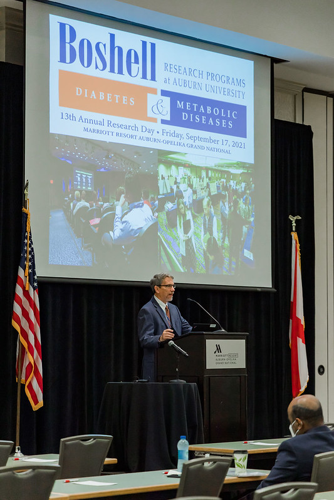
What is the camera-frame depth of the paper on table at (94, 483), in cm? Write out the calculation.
Edge pixels: (71, 483), (117, 483)
Actual size parallel to the image plane: about 22.1 cm
Size in the image = 117 - 71 = 46 px
Focal length: about 1350 px
Depth = focal length * actual size / size in the image = 1350 * 22.1 / 46 = 648.6 cm
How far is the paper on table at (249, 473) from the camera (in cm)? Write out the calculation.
Edge pixels: (234, 473), (268, 473)
Actual size parallel to the image plane: about 17.5 cm
Size in the image = 268 - 234 = 34 px
Depth = focal length * actual size / size in the image = 1350 * 17.5 / 34 = 694.9 cm
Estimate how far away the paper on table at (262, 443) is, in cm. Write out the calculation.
Edge pixels: (248, 442), (279, 444)
Actual size parallel to the image plane: about 22.3 cm
Size in the image = sqrt((279 - 248)^2 + (444 - 442)^2) = 31 px
Depth = focal length * actual size / size in the image = 1350 * 22.3 / 31 = 971.1 cm
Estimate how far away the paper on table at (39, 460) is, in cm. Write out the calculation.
Edge pixels: (19, 459), (57, 460)
Actual size parallel to the image plane: about 22.9 cm
Size in the image = sqrt((57 - 19)^2 + (460 - 459)^2) = 38 px
Depth = focal length * actual size / size in the image = 1350 * 22.9 / 38 = 813.6 cm
